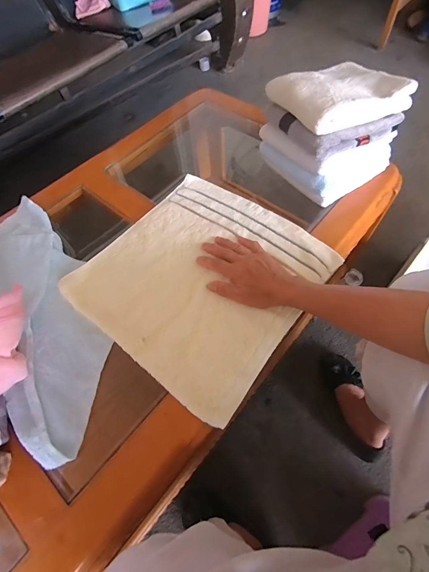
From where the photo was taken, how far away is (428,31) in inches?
63.82

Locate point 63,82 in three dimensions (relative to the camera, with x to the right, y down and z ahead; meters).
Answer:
(-0.480, -0.648, 0.941)

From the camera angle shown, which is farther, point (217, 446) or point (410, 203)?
point (410, 203)

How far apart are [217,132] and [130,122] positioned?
2.260 ft

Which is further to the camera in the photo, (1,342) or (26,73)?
(26,73)

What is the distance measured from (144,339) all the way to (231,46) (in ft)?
5.28

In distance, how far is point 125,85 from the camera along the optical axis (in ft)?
4.11

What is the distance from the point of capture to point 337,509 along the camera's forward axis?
621 mm

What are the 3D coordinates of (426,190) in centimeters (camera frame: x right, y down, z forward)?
(77.8, -35.1, 108.7)

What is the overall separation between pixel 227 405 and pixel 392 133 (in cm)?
54.1

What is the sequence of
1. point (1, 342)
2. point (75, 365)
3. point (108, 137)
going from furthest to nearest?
point (108, 137), point (75, 365), point (1, 342)

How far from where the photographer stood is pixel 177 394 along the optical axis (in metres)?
0.40

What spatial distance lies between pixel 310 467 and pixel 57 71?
1.44m

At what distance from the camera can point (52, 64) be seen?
1.06 metres

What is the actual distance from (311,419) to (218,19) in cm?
167.8

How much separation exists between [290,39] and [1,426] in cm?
212.6

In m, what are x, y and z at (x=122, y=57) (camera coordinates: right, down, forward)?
(-0.359, -0.892, 1.155)

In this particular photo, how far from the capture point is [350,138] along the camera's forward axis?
476 mm

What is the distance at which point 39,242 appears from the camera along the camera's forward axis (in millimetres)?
532

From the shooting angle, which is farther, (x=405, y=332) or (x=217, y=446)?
(x=217, y=446)

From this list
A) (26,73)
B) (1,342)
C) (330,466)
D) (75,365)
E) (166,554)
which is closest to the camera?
(166,554)

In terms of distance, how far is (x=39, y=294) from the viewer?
1.526ft

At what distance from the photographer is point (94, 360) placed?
434mm
